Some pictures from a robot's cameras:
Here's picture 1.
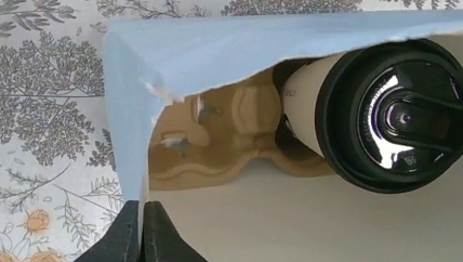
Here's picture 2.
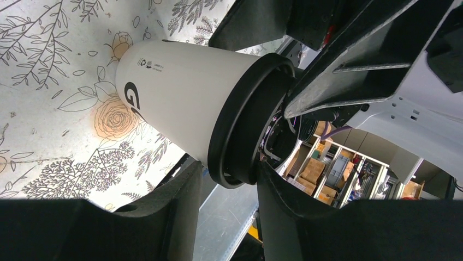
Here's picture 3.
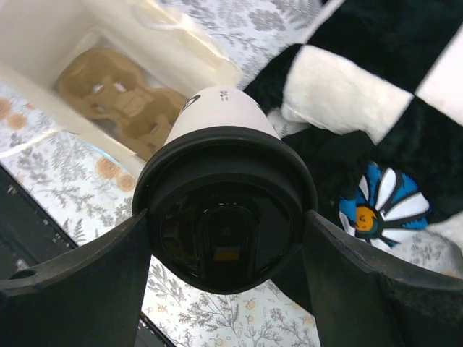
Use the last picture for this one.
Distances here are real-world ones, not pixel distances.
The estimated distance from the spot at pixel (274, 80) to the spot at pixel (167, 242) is 356 mm.
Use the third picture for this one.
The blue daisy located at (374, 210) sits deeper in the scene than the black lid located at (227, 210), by 305 mm.
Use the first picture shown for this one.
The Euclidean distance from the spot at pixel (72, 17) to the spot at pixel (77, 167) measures 123 mm.
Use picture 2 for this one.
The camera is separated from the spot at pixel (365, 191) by 3582 mm.
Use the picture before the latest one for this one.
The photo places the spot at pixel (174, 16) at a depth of 196 mm.
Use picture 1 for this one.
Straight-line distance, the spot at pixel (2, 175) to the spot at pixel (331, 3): 312 mm.
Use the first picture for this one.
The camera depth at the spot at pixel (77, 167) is 371 mm.
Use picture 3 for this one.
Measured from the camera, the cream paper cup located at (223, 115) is 154 mm away.
